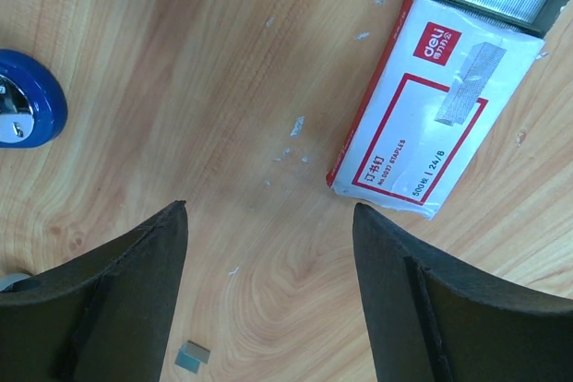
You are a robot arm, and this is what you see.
<question>Determine the left-right offset of the red-and-white box at (429,115) from the fingertips. Tell me briefly.</question>
<answer>Approximately 50 mm to the right.</answer>
<question>Distance of the red-and-white box at (429,115) from the lens? Tell me briefly.</question>
<answer>I'd say 123 mm.</answer>
<question>Relative to the gripper, how far over to the left or right is the stapler at (33,77)? Tell me briefly.</question>
<answer>Best guess: 83 mm to the left.</answer>
